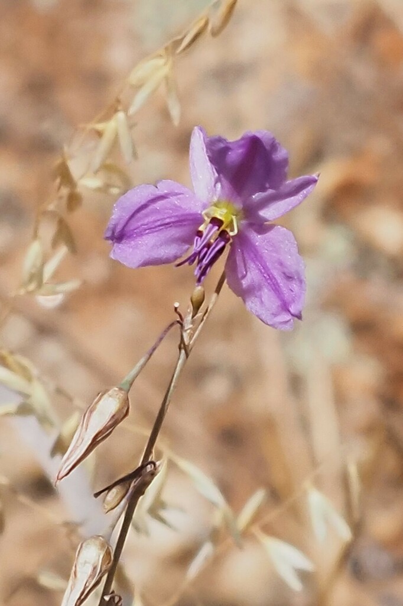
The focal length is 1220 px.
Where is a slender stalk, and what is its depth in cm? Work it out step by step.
Position in the image: (156, 427)
Opposite edges: (98, 604), (222, 274)
Span in the image = sqrt((222 - 98)^2 + (604 - 274)^2) = 353 px
True span: about 3.4 cm
Depth = focal length * true span / span in the image = 1220 * 3.4 / 353 = 11.8 cm
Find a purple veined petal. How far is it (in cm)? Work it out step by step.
Position in the image: (268, 274)
Opposite edges: (249, 224), (287, 329)
Span in the image = sqrt((287 - 249)^2 + (329 - 224)^2) = 112 px
True span: about 1.2 cm
Depth = focal length * true span / span in the image = 1220 * 1.2 / 112 = 13.1 cm
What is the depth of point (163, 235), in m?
0.129
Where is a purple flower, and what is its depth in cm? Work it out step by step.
Position in the image: (223, 223)
Opposite edges: (130, 190), (302, 261)
Span in the image = sqrt((302 - 130)^2 + (261 - 190)^2) = 186 px
True span: about 1.9 cm
Depth = focal length * true span / span in the image = 1220 * 1.9 / 186 = 12.5 cm
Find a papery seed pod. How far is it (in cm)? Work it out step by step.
Position in the image: (95, 427)
Opposite edges: (56, 482), (124, 389)
Span in the image = sqrt((124 - 56)^2 + (482 - 389)^2) = 115 px
True span: about 1.1 cm
Depth = focal length * true span / span in the image = 1220 * 1.1 / 115 = 11.7 cm
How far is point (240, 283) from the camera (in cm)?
12.6
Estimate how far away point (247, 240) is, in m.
0.129
